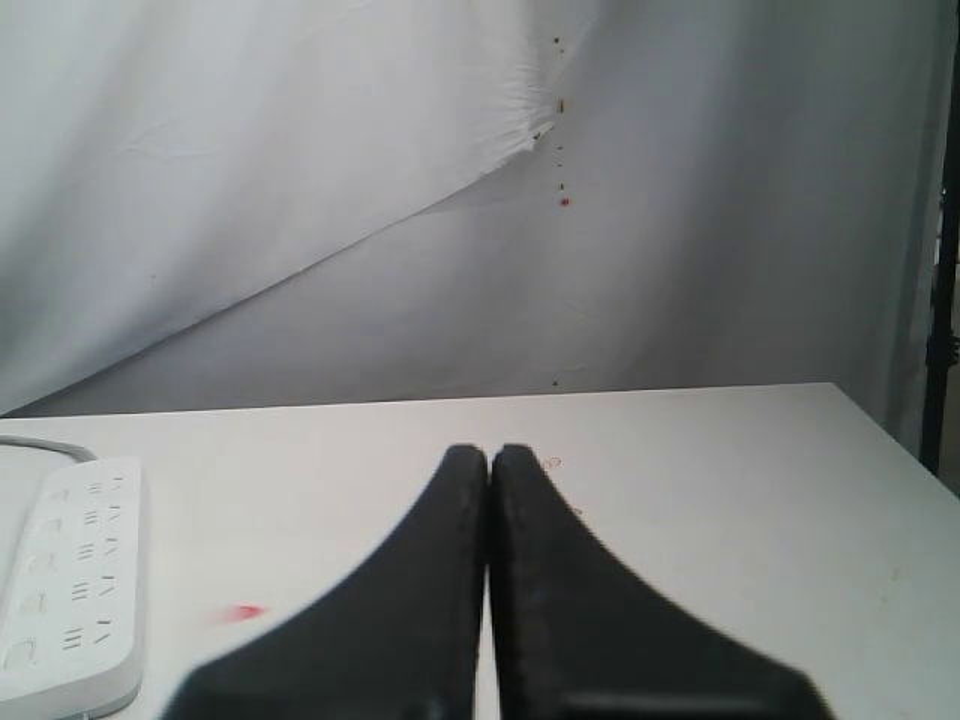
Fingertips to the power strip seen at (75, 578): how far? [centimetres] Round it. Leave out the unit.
42

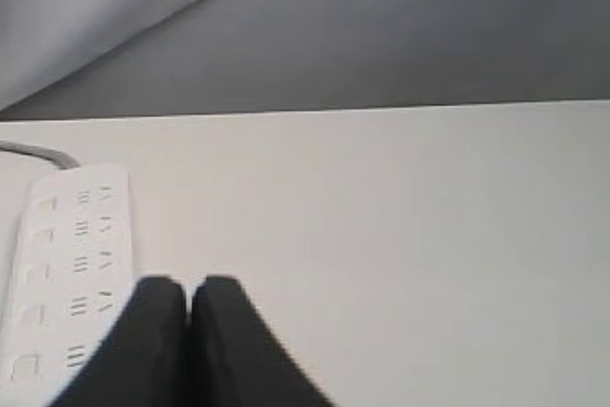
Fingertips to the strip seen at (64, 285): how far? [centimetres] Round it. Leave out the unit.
39

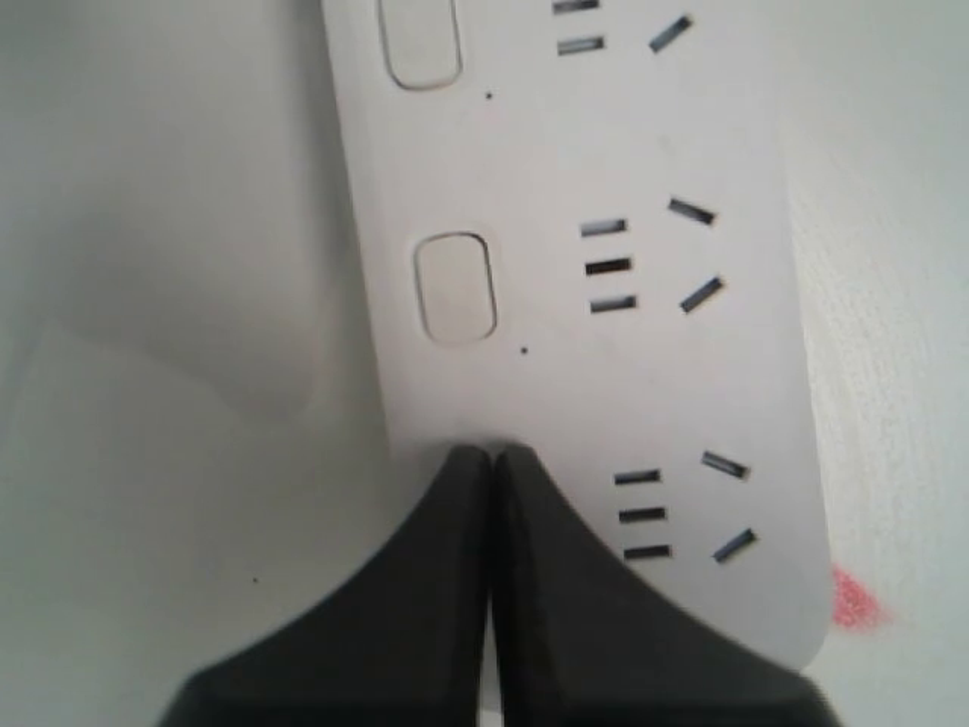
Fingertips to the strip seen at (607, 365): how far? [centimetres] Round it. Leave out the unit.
3

